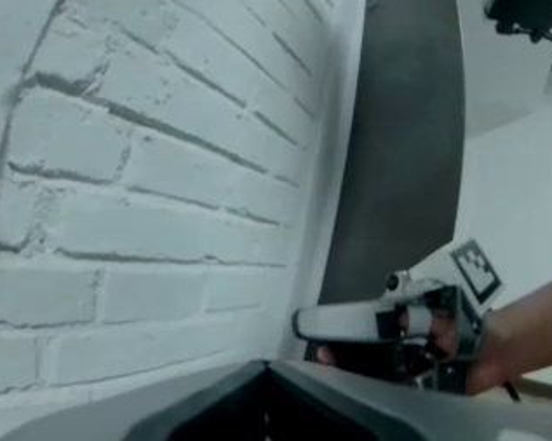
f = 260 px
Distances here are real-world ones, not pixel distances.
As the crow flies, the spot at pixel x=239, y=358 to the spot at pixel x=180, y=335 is 13.0 cm.
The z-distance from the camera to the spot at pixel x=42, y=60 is 13.2 cm.
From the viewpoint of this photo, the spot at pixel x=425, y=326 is 17.8 cm away.
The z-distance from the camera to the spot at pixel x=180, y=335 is 26.9 cm.
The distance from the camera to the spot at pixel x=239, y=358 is 36.0 cm.
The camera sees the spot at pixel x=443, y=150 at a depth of 38.5 cm.
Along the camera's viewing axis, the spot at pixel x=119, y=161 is 19.7 cm out.
